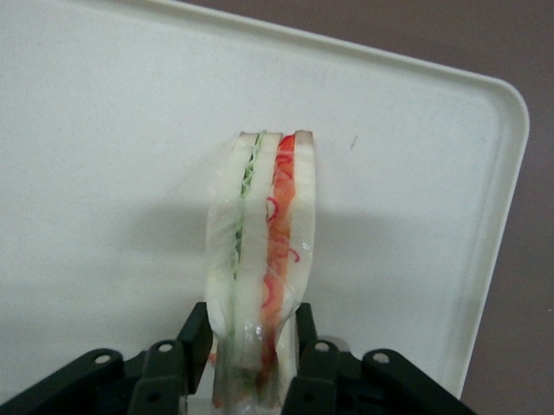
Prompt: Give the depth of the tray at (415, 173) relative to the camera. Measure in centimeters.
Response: 22.7 cm

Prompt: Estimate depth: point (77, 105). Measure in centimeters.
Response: 18.8 cm

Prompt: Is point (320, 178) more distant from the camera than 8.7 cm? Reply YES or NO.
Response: YES

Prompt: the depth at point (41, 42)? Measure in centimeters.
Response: 18.1 cm

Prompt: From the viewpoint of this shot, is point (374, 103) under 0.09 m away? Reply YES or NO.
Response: NO

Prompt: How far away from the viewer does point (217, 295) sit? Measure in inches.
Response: 5.6 in

